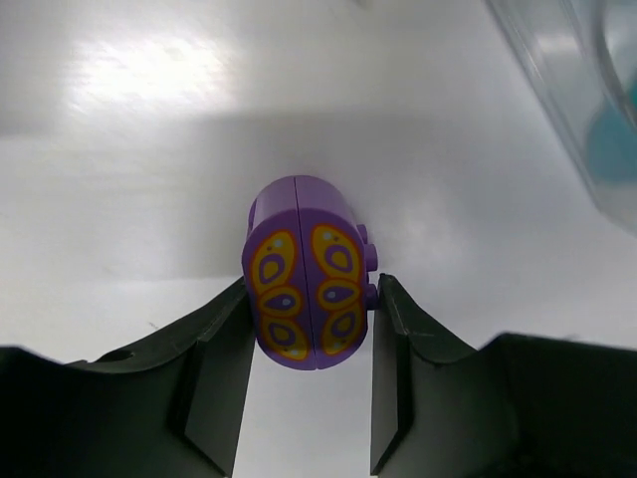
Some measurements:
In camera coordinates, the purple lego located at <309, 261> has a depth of 116 millimetres.
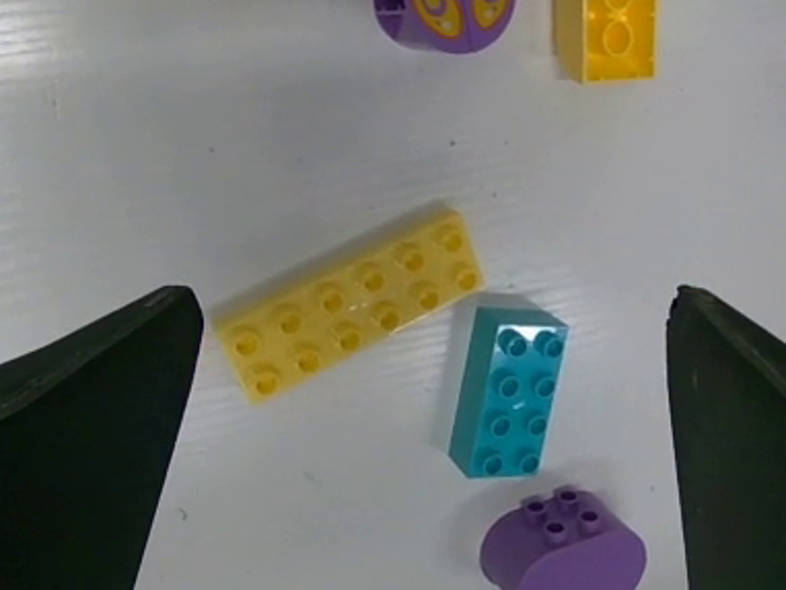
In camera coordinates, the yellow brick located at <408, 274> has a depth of 290 millimetres.
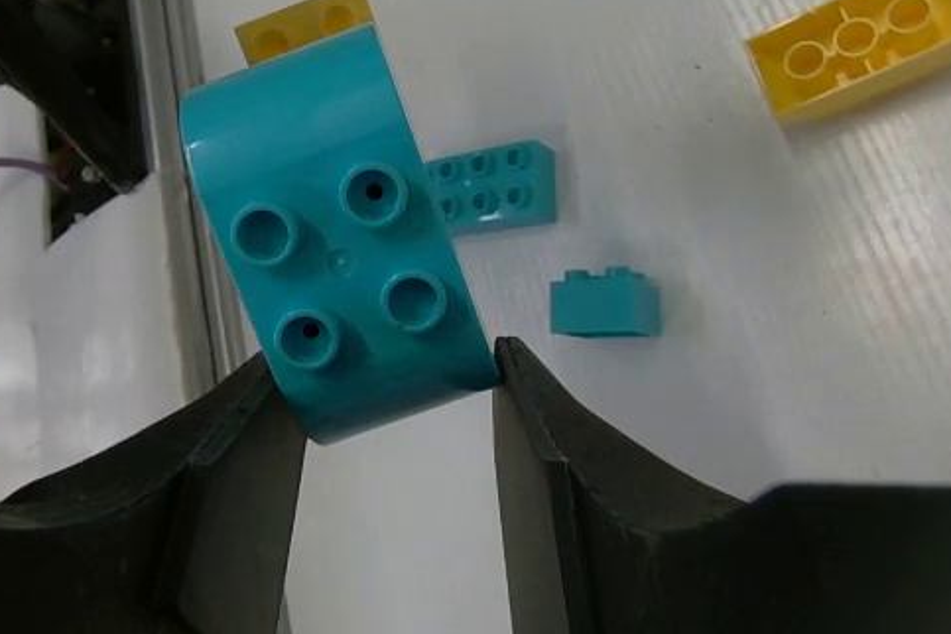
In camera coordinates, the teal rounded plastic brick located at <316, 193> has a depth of 108 millimetres.
